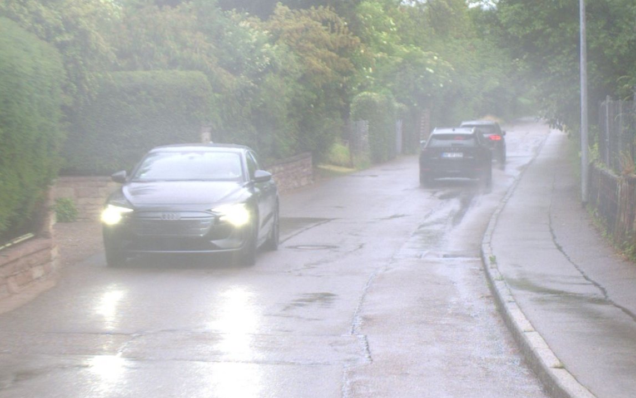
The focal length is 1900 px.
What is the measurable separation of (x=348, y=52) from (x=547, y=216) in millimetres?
14261

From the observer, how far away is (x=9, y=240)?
17.2 meters

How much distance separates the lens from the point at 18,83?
1664cm

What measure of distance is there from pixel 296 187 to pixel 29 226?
72.5 feet

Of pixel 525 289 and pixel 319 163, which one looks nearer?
pixel 525 289

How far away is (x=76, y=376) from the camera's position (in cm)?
1281

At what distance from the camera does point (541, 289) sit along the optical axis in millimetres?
18882

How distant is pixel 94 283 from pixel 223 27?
53.7 feet

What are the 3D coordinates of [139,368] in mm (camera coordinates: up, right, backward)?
(-1186, -1260, -13433)

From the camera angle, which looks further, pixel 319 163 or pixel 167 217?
pixel 319 163

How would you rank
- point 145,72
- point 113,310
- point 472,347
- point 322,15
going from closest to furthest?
1. point 472,347
2. point 113,310
3. point 145,72
4. point 322,15

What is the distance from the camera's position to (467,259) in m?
24.8

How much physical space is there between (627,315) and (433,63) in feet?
209

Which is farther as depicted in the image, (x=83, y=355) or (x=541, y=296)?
(x=541, y=296)

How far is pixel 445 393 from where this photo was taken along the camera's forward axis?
12508 millimetres

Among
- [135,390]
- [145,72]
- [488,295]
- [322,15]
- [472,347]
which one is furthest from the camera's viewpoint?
[322,15]

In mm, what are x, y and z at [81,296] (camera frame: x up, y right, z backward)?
(-971, -2369, -18996)

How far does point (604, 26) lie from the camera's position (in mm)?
38086

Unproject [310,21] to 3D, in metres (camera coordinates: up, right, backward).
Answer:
(4.00, -0.17, -43.31)

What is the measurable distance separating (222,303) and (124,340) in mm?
3596

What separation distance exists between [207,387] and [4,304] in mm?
5642

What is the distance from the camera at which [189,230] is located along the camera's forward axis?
23.2 m

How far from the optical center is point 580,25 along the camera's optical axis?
3854 cm
